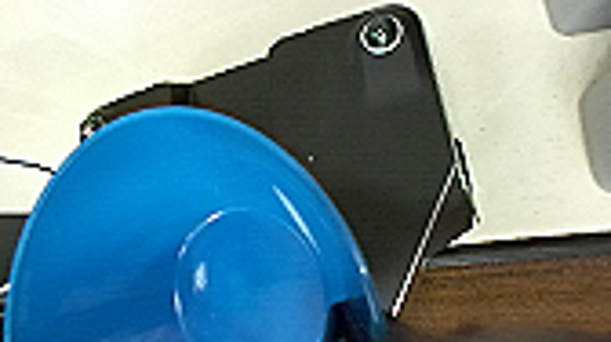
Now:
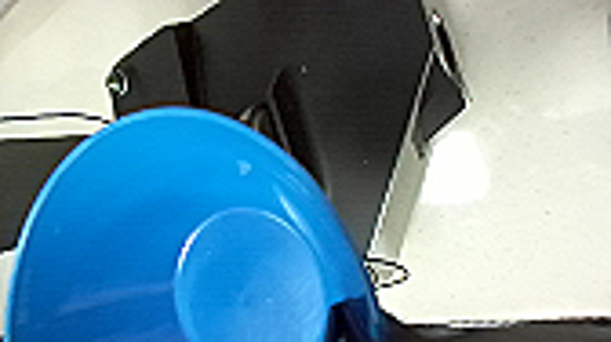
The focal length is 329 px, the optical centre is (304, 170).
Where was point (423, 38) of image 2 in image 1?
[445, 153]
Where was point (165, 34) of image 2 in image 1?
[160, 91]
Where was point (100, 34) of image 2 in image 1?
[85, 73]
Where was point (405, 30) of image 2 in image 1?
[425, 141]
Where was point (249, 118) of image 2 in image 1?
hidden
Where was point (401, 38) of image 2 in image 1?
[421, 147]
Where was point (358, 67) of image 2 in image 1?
[370, 167]
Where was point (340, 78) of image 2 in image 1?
[348, 175]
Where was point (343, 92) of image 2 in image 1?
[351, 191]
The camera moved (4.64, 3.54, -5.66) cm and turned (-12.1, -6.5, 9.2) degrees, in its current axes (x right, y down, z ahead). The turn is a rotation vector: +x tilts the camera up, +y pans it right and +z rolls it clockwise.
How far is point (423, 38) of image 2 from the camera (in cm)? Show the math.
Same point in image 1: (445, 153)
Lens distortion: small
Without the rotation = (445, 153) rotated by (12.1, 6.5, -9.2) degrees = (488, 50)
Shift in x = 488 − 423 = 65 px
Pixels from centre = 488 − 304 = 184 px
Depth = (focal length × move right − pixels from centre × move ahead) ÷ shift = (329 × 4.64 − 184 × (-5.66)) ÷ 65 = (1526.56 − (-1041.44)) ÷ 65 = 2568 ÷ 65 = 39.5 cm
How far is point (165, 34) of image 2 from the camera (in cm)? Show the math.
Same point in image 1: (160, 91)
Lens distortion: small
Without the rotation = (160, 91) rotated by (12.1, 6.5, -9.2) degrees = (178, 41)
Shift in x = 178 − 165 = 13 px
Pixels from centre = 178 − 304 = -126 px
Depth = (focal length × move right − pixels from centre × move ahead) ÷ shift = (329 × 4.64 − (-126) × (-5.66)) ÷ 13 = (1526.56 − 713.16) ÷ 13 = 813.4 ÷ 13 = 62.6 cm
